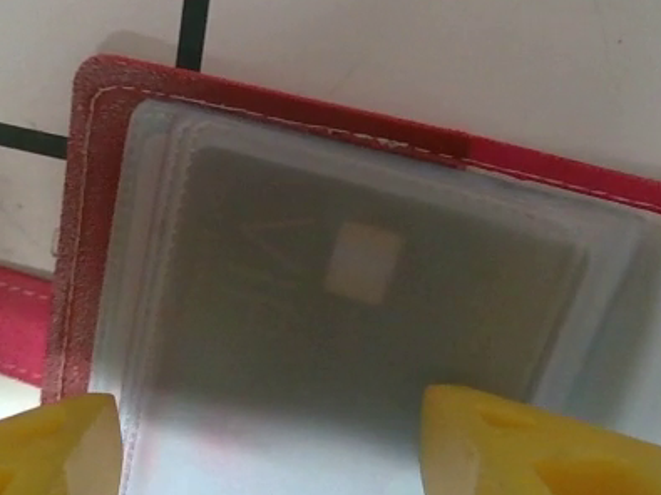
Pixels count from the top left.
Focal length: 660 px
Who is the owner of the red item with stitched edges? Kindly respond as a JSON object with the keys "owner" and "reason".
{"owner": null, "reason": "The owner cannot be determined from the photograph."}
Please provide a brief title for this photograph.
Red card holder with clear sleeves
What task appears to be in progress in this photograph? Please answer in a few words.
Possibly grasping or handling a card holder
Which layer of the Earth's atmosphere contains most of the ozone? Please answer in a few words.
The stratosphere
Sanity check: how long is the sleeved dark card @ (389, 276) really (metres)? A rough figure will do.
0.06 m
